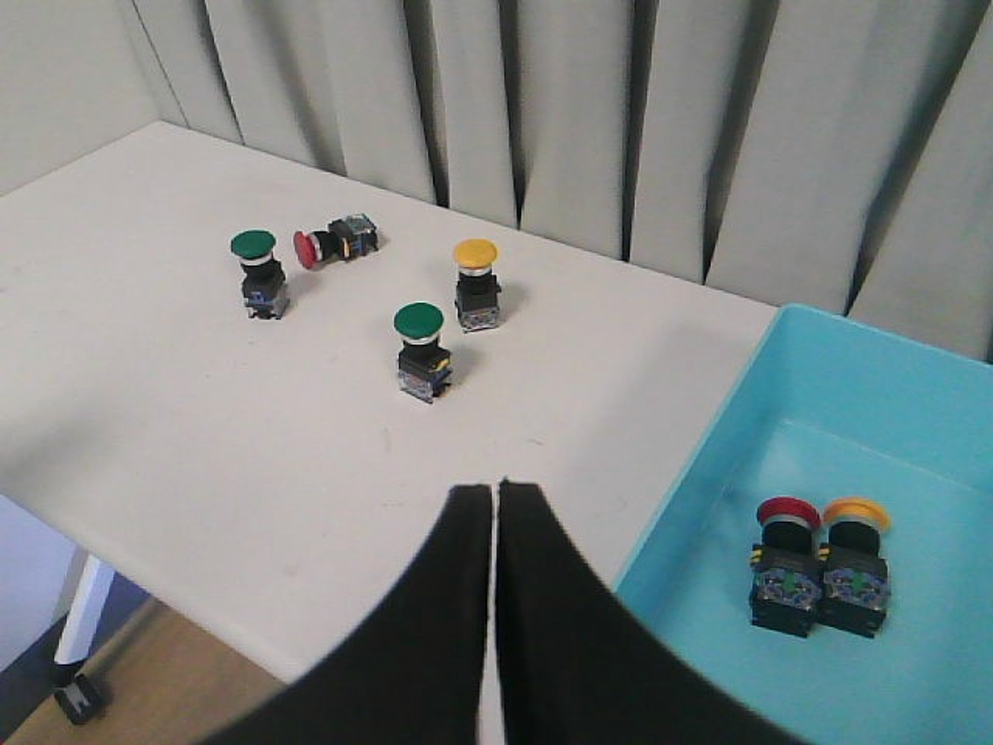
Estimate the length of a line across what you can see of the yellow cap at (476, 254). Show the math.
True size: about 3.8 cm
Endpoints: (453, 254), (497, 254)
Apparent size = 497 - 453 = 44 px
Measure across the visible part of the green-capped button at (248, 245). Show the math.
True size: about 3.7 cm
Endpoints: (231, 245), (273, 245)
Apparent size = 273 - 231 = 42 px
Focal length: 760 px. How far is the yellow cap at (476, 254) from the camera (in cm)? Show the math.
Depth = focal length * true size / apparent size = 760 * 3.8 / 44 = 65.6 cm
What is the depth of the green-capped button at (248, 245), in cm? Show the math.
Depth = focal length * true size / apparent size = 760 * 3.7 / 42 = 67.0 cm
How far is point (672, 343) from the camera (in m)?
0.679
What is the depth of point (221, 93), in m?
0.934
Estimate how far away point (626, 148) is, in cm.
70.1
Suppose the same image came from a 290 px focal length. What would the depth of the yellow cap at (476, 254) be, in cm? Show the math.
Depth = focal length * true size / apparent size = 290 * 3.8 / 44 = 25.0 cm
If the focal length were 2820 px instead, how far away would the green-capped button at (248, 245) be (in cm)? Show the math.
Depth = focal length * true size / apparent size = 2820 * 3.7 / 42 = 248.4 cm
